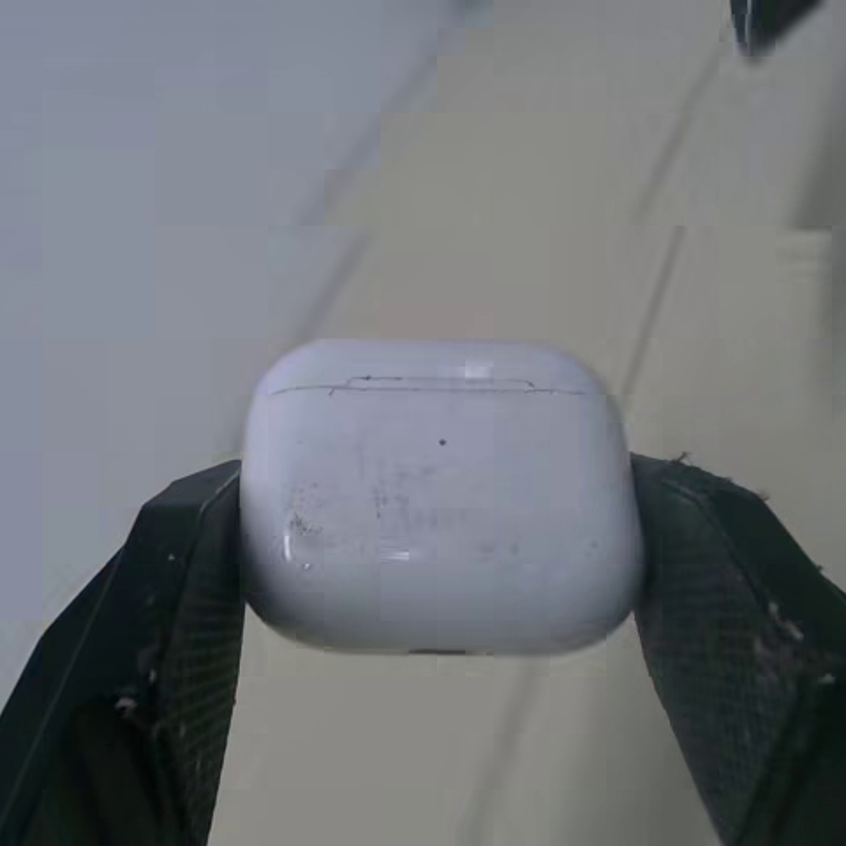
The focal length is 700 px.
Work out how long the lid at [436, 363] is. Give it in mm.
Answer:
approximately 43 millimetres
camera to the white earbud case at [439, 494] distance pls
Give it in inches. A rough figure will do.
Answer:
approximately 3 inches
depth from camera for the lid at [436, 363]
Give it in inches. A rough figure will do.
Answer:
approximately 4 inches
